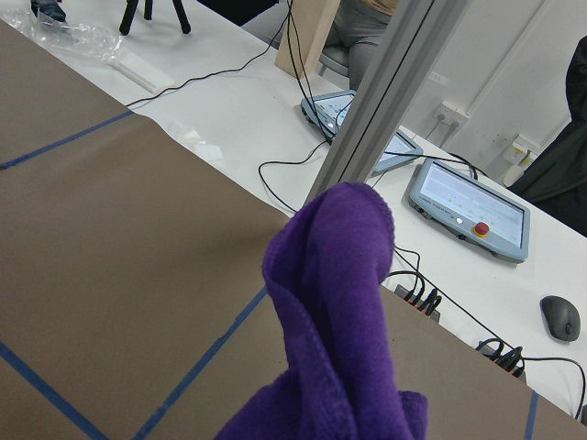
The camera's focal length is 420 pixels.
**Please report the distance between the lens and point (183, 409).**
45.9 centimetres

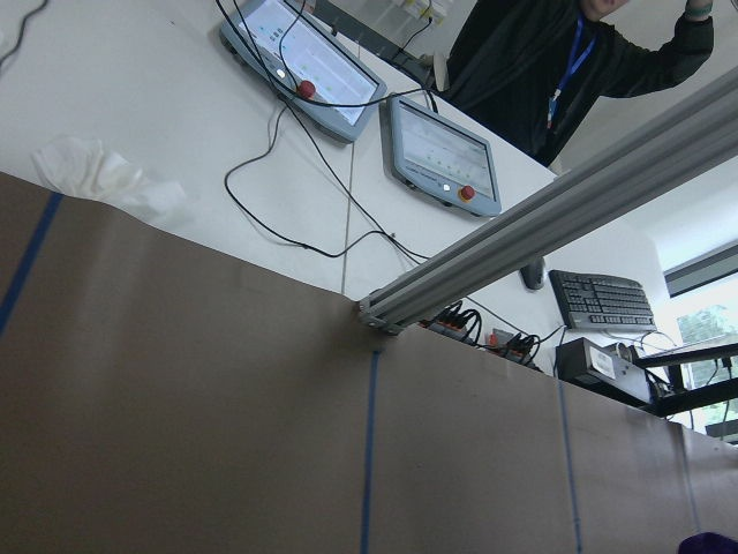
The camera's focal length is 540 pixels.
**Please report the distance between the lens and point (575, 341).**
110.8 centimetres

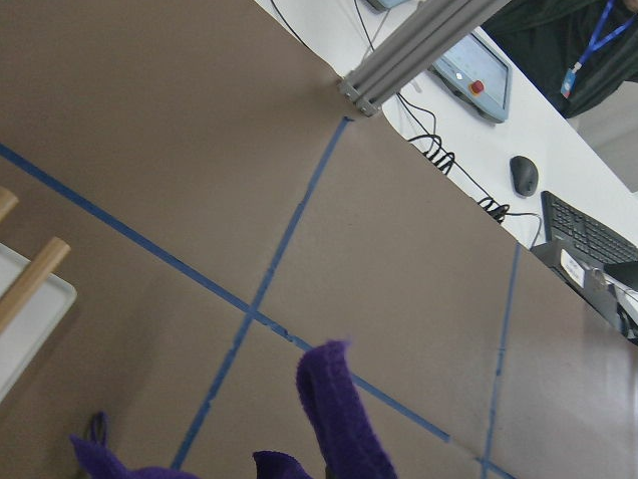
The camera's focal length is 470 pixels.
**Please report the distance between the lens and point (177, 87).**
55.9 centimetres

